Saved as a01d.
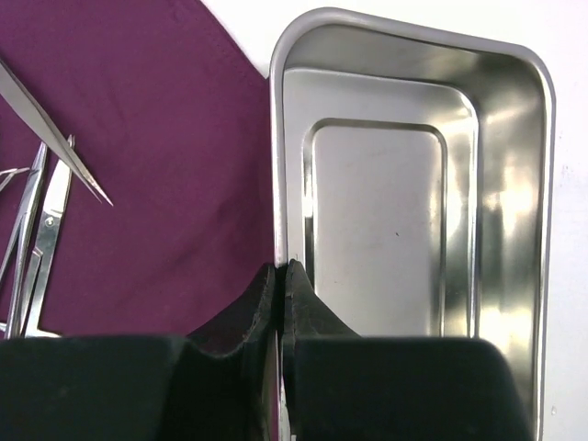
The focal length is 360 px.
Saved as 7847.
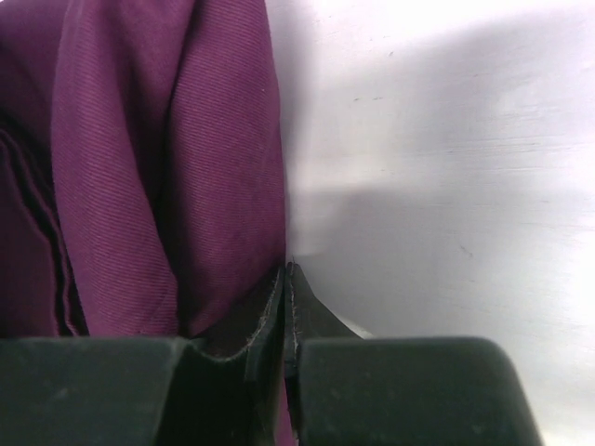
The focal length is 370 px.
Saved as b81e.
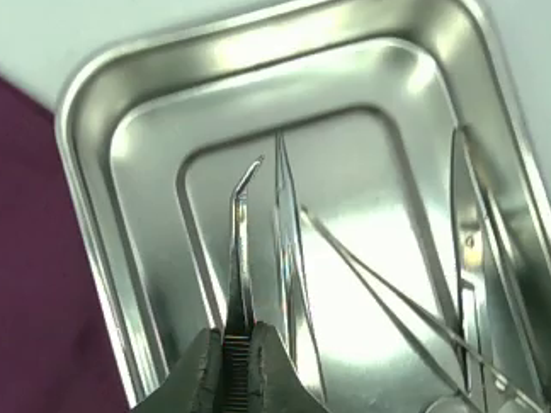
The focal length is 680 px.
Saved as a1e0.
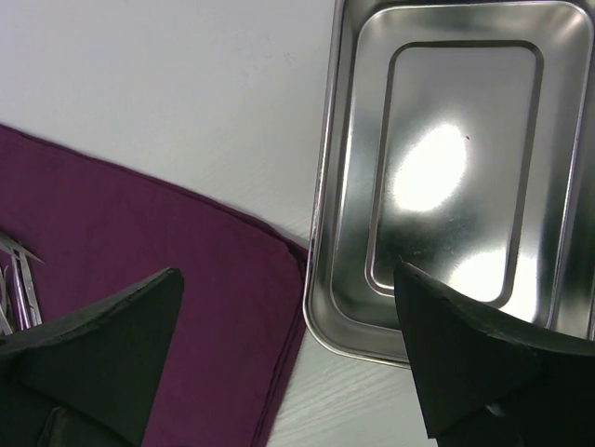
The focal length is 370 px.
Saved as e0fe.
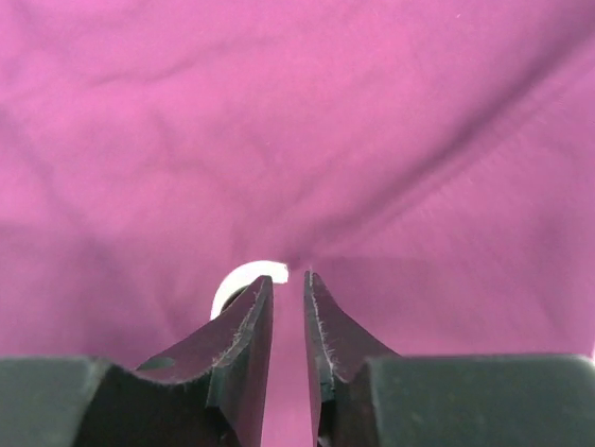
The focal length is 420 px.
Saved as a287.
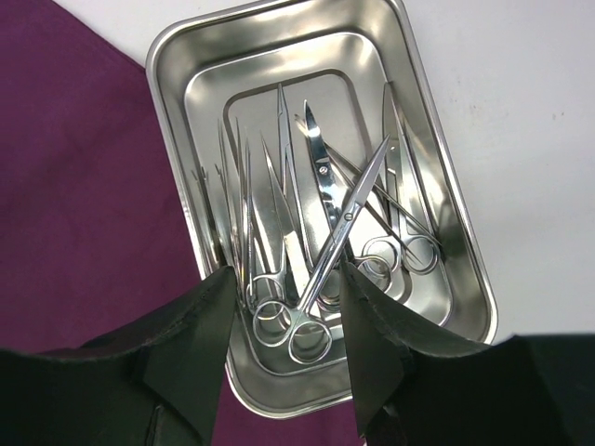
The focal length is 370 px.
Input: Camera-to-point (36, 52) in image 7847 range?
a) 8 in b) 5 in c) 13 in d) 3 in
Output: b) 5 in
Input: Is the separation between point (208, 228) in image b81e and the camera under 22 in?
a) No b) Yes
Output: b) Yes
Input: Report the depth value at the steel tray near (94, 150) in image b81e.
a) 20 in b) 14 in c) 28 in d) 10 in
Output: d) 10 in
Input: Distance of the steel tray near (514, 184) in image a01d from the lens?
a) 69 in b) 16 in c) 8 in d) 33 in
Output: c) 8 in
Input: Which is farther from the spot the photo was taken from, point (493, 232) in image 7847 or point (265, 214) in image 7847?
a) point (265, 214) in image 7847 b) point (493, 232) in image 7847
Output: a) point (265, 214) in image 7847
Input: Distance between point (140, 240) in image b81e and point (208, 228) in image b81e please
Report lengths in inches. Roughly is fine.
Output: 1 in
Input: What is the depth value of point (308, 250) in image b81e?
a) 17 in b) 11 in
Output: b) 11 in
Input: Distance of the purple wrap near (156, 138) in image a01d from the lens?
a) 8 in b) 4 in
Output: a) 8 in
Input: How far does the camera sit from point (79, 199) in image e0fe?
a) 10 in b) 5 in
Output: a) 10 in
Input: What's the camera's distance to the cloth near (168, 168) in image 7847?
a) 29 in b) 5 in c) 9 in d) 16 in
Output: b) 5 in
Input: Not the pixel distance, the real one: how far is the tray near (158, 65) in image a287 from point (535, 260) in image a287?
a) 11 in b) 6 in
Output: a) 11 in
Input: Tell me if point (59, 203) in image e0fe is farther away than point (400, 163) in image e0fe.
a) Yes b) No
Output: a) Yes
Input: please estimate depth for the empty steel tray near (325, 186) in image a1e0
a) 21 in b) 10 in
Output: b) 10 in
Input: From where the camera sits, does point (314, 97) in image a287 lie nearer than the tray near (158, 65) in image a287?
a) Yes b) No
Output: b) No
